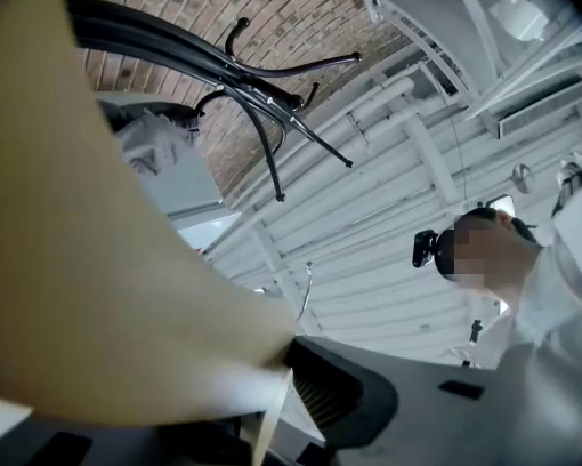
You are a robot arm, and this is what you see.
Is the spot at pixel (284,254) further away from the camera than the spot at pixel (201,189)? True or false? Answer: true
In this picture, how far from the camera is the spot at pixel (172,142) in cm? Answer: roughly 22 centimeters
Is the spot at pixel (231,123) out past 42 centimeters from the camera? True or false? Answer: true
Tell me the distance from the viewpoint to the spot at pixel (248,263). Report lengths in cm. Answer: roughly 268 centimeters
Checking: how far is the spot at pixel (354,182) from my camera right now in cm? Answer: roughly 165 centimeters
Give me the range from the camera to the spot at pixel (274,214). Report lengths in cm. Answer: roughly 219 centimeters
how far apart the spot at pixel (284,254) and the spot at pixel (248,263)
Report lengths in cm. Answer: roughly 74 centimeters
